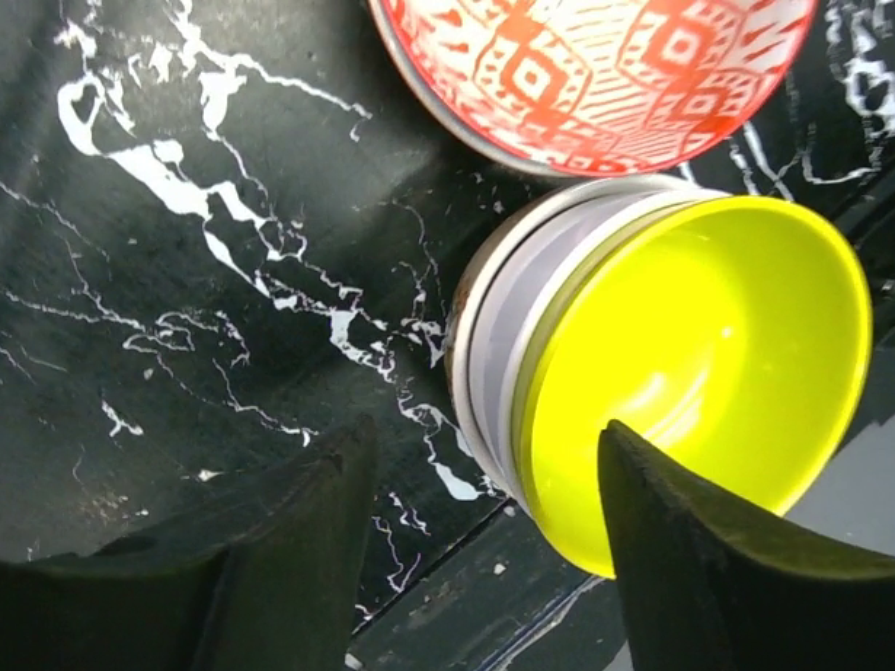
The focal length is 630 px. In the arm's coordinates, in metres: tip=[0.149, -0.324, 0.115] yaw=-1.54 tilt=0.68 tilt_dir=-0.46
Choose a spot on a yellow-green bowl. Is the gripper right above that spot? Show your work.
Yellow-green bowl: pixel (700, 342)
Going straight down, the gripper lands at: (395, 332)
Error right in the picture ≈ 0.094 m
Error up in the picture ≈ 0.002 m
Picture right, in the arm's axes = (cos(yaw), sin(yaw)) = (cos(-1.54), sin(-1.54)) = (0.031, -1.000)
Picture up, in the arm's axes = (-sin(yaw), cos(yaw)) = (1.000, 0.031)
Move = error right × picture right + error up × picture up = 0.094 × (0.031, -1.000) + 0.002 × (1.000, 0.031) = (0.005, -0.094) m
New position = tip + move = (0.149, -0.324) + (0.005, -0.094) = (0.154, -0.418) m
Distance to move = √(0.005² + (-0.094)²) = 0.094 m
Lined up (within 0.02 m)? 0.094 ≥ 0.02, so no
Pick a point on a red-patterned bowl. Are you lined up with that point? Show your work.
Red-patterned bowl: pixel (594, 88)
Going straight down, the gripper lands at: (395, 332)
Error right in the picture ≈ 0.059 m
Error up in the picture ≈ 0.084 m
Picture right, in the arm's axes = (cos(yaw), sin(yaw)) = (cos(-1.54), sin(-1.54)) = (0.031, -1.000)
Picture up, in the arm's axes = (-sin(yaw), cos(yaw)) = (1.000, 0.031)
Move = error right × picture right + error up × picture up = 0.059 × (0.031, -1.000) + 0.084 × (1.000, 0.031) = (0.086, -0.056) m
New position = tip + move = (0.149, -0.324) + (0.086, -0.056) = (0.235, -0.380) m
Distance to move = √(0.086² + (-0.056)²) = 0.103 m
Lined up (within 0.02 m)? 0.103 ≥ 0.02, so no
